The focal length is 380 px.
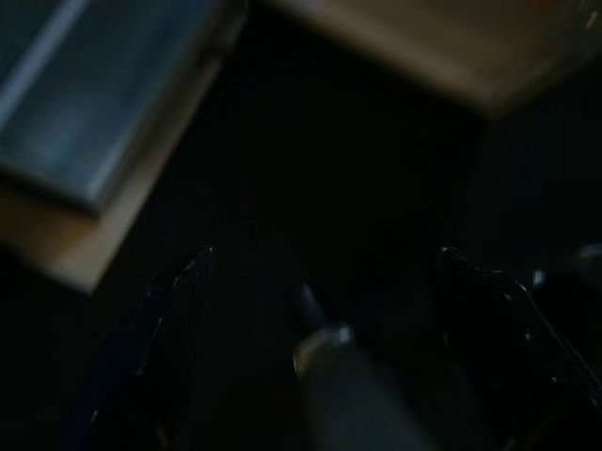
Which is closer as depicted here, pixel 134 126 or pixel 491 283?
pixel 491 283

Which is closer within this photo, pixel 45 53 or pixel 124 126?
pixel 45 53

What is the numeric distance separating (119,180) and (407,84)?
57.0 centimetres

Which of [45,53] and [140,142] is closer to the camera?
[45,53]

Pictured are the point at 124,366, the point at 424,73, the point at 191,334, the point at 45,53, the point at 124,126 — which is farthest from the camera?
the point at 424,73

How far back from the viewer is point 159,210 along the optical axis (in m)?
0.62

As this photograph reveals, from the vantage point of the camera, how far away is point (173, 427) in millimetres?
76

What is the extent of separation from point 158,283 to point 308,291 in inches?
22.04

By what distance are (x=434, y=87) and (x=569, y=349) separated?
0.80 metres

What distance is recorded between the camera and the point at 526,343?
69 mm

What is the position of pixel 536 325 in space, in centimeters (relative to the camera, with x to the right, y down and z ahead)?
(4.3, 1.9, 7.1)

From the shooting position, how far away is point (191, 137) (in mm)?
648

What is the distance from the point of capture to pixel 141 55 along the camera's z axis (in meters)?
0.53

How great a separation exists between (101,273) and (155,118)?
0.846ft

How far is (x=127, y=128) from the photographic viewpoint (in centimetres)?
56.2

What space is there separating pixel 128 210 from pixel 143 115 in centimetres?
15.0

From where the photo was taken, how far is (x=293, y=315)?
0.62 metres

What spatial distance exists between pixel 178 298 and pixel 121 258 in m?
0.58

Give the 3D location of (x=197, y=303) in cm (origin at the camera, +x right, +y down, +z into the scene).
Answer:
(-2.5, 1.9, 9.0)

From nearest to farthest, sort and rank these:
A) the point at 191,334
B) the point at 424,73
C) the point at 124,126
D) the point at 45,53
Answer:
the point at 191,334
the point at 45,53
the point at 124,126
the point at 424,73

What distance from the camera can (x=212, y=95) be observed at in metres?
0.67

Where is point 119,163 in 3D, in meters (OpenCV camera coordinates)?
(-0.274, -0.087, 0.570)

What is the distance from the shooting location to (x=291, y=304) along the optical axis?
0.62 m
